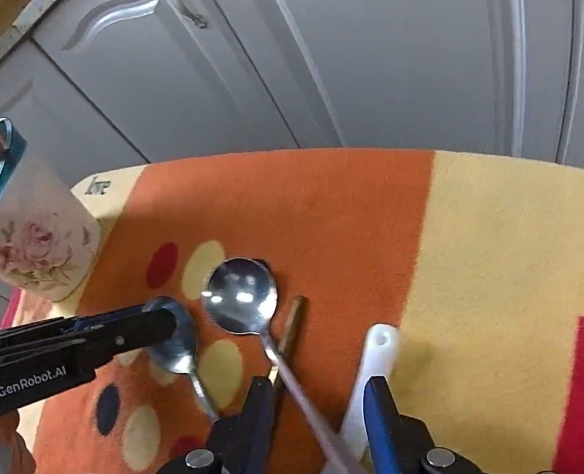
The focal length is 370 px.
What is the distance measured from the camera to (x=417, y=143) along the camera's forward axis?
55.2 centimetres

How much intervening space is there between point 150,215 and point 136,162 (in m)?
0.68

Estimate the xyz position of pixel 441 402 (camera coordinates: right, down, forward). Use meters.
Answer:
(0.063, 0.068, 0.134)

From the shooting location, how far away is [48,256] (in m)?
0.25

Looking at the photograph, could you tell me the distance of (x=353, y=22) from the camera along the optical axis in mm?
407

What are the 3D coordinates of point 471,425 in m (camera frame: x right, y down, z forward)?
(0.074, 0.075, 0.123)

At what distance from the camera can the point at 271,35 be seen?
468 millimetres

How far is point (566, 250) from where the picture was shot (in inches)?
5.70

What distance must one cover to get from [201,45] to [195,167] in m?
0.34

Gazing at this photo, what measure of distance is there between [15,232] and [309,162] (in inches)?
8.84

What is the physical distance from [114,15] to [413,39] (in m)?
0.47

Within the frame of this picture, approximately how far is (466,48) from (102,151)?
30.64 inches

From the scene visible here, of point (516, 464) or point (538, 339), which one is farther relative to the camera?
point (538, 339)

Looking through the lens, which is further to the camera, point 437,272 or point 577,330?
point 437,272

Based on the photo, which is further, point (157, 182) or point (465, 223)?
point (157, 182)

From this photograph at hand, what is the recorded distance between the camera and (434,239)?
0.582ft

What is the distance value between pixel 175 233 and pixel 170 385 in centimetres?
11.3

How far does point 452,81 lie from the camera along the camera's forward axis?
16.75 inches

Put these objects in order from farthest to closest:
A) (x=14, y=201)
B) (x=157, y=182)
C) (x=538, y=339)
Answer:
(x=157, y=182) > (x=14, y=201) > (x=538, y=339)

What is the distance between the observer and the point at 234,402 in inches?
6.76

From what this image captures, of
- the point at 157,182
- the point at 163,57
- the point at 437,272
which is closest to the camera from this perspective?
the point at 437,272

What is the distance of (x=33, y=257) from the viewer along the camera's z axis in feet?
0.80

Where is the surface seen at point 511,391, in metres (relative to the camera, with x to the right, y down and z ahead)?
(0.092, 0.061, 0.124)
